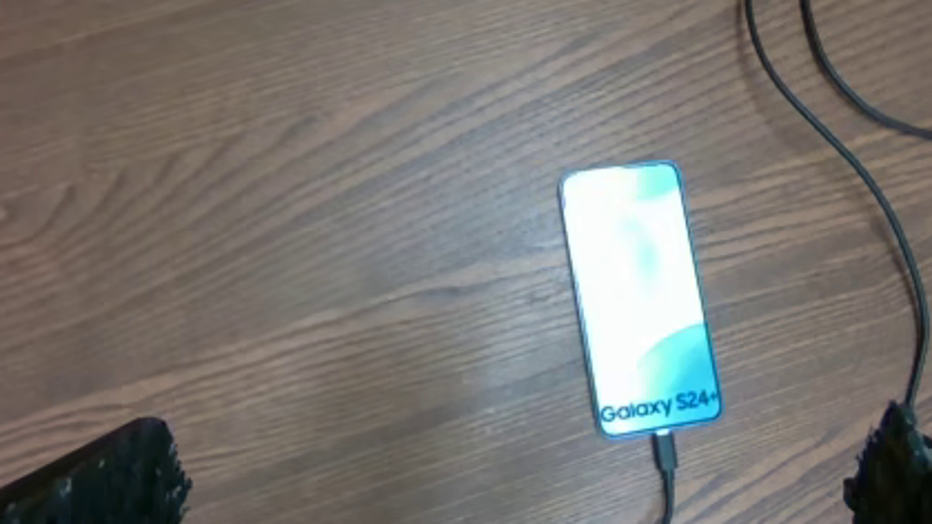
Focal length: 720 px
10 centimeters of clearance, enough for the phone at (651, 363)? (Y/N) Y.
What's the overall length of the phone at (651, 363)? 15.9 centimeters.
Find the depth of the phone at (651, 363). 42.7 centimeters.
